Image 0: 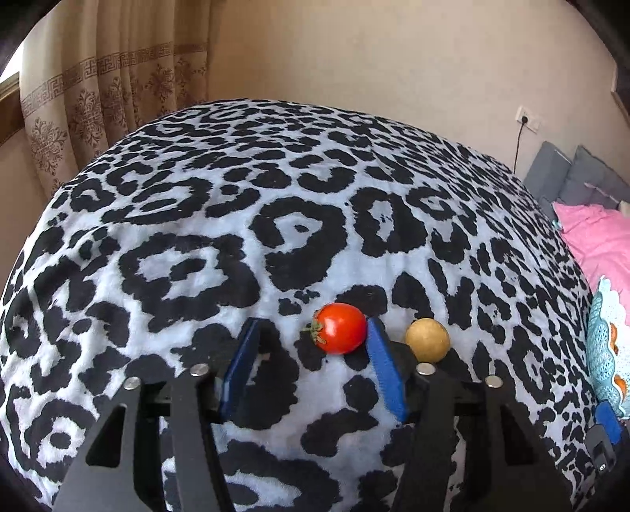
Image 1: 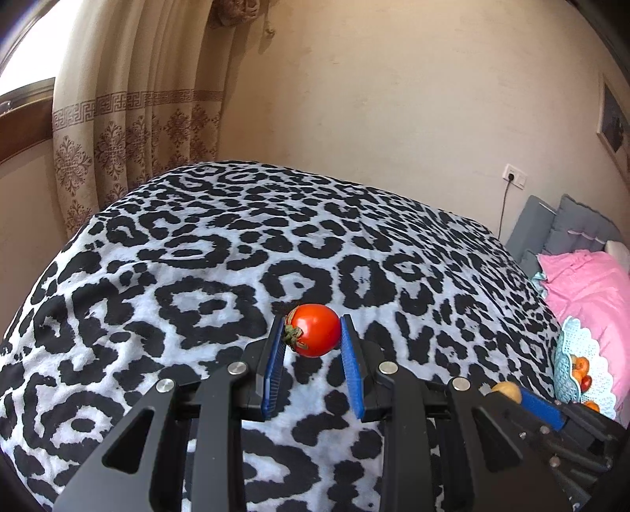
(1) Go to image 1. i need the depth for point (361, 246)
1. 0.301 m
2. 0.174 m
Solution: 1
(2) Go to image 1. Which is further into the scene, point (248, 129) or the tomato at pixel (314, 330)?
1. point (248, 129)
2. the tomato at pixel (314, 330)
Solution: 1
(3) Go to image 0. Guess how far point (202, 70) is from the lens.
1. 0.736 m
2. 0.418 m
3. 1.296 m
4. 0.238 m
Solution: 1
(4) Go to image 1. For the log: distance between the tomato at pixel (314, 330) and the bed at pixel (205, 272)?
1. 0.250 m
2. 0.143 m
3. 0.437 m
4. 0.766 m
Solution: 2
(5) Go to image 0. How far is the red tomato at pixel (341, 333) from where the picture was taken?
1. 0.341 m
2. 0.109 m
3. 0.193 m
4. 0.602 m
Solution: 2
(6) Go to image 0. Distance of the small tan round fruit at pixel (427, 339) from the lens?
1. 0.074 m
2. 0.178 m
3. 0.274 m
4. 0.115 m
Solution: 4
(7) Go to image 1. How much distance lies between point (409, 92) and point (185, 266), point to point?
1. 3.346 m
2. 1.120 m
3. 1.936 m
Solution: 2
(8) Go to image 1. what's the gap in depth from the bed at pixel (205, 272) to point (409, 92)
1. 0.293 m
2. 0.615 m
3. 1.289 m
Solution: 2
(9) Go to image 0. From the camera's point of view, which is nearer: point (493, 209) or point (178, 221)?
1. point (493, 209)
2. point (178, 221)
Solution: 2
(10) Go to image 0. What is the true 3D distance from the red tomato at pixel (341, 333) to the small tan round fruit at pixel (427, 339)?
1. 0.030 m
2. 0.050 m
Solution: 2
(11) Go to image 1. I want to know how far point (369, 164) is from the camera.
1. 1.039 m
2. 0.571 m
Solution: 1
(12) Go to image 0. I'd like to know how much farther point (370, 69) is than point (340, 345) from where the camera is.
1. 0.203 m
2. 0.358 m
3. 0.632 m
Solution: 3
